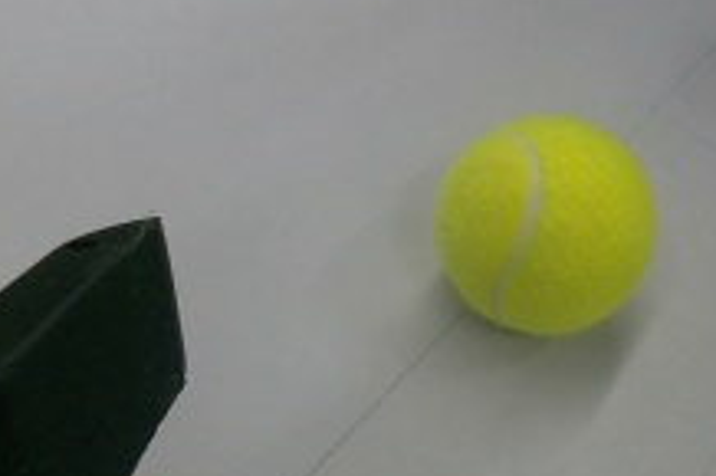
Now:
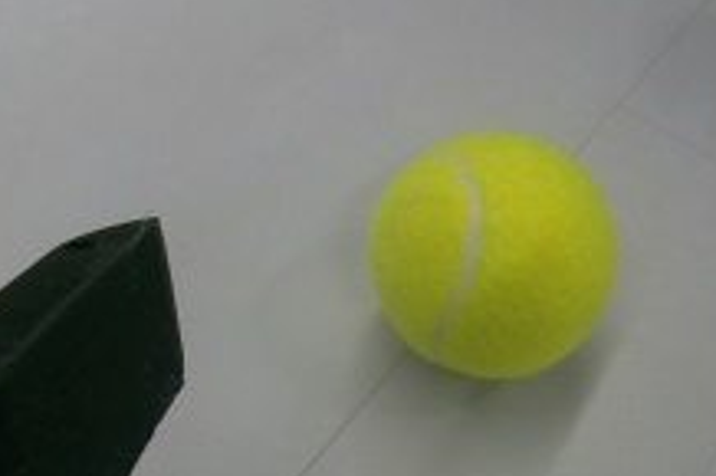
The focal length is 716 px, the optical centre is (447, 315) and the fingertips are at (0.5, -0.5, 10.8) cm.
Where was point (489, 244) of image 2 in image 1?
[547, 205]
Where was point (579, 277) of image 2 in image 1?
[625, 238]
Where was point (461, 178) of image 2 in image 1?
[522, 150]
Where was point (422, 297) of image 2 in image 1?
[484, 252]
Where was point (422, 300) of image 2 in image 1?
[484, 255]
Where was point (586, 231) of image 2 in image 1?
[631, 199]
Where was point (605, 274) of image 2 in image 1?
[647, 240]
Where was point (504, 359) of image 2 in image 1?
[554, 311]
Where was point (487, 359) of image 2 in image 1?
[540, 310]
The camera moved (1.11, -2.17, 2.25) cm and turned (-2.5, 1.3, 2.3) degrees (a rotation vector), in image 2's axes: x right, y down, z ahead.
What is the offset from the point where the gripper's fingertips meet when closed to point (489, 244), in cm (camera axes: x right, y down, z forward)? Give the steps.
Same point in image 1: (547, 205)
Lens distortion: small
Without the rotation = (547, 205) rotated by (2.5, -1.3, -2.3) degrees = (526, 170)
Parallax in y = 170 - 244 = -74 px
Pixels from centre = 170 - 315 = -145 px
Depth = (focal length * move down - pixels from centre * move ahead) / parallax = (716 * (-2.17) - (-145) * 2.25) / (-74) = (-1553.72 - (-326.25)) / (-74) = -1227.47 / (-74) = 16.6 cm
Right of the camera = (x - centre x) * depth / focal length = (489 - 447) * 16.6 / 716 = 1.0 cm
Down from the camera = (y - centre y) * depth / focal length = (244 - 315) * 16.6 / 716 = -1.6 cm
From the fingertips = (right, down, depth) - fingertips = (1.0, -1.6, 16.6) - (0.5, -0.5, 10.8) = (0.5, -1.1, 5.8) cm
Between the fingers? no
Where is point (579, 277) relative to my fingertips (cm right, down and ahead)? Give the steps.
Same point in image 1: (625, 238)
Lens distortion: small
Without the rotation = (625, 238) rotated by (2.5, -1.3, -2.3) degrees = (605, 200)
Parallax in y = 200 - 277 = -77 px
Pixels from centre = 200 - 315 = -115 px
Depth = (focal length * move down - pixels from centre * move ahead) / parallax = (716 * (-2.17) - (-115) * 2.25) / (-77) = (-1553.72 - (-258.75)) / (-77) = -1294.97 / (-77) = 16.8 cm
Right of the camera = (x - centre x) * depth / focal length = (579 - 447) * 16.8 / 716 = 3.1 cm
Down from the camera = (y - centre y) * depth / focal length = (277 - 315) * 16.8 / 716 = -0.9 cm
From the fingertips = (right, down, depth) - fingertips = (3.1, -0.9, 16.8) - (0.5, -0.5, 10.8) = (2.6, -0.4, 6.0) cm
Between the fingers? no
